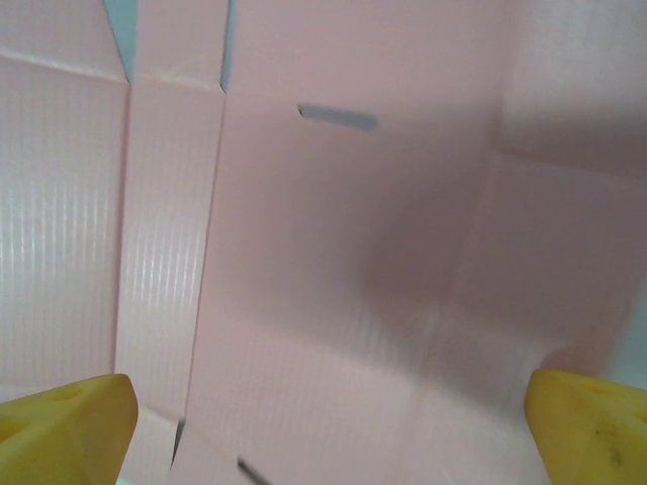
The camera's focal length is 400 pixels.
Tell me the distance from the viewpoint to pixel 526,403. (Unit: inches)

3.8 inches

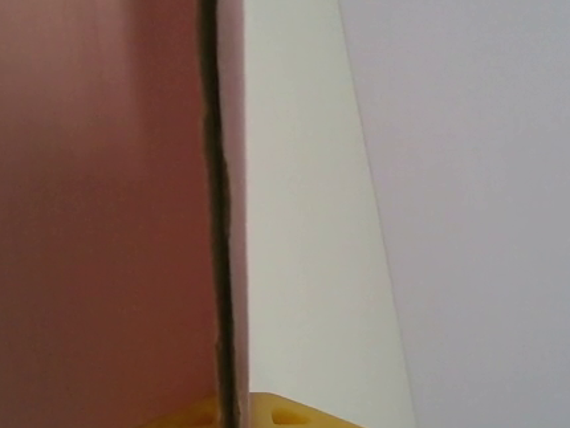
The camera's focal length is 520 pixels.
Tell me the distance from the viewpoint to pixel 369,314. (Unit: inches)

18.7 inches

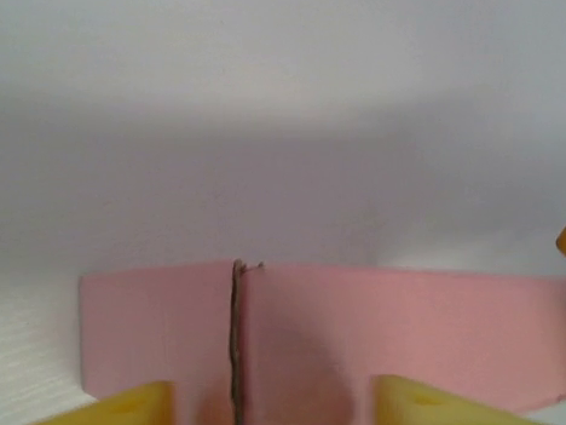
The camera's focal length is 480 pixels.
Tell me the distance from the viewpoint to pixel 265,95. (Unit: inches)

9.1 inches

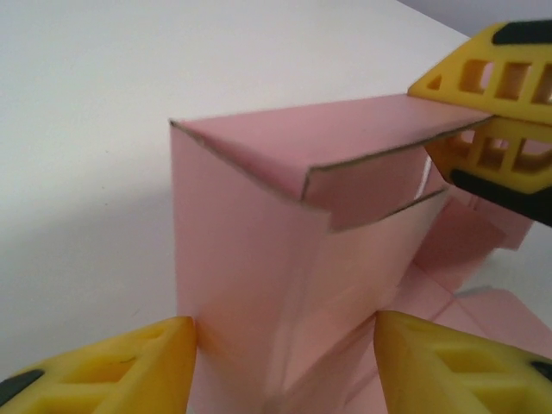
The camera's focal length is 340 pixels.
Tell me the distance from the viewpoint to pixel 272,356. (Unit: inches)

2.9 inches

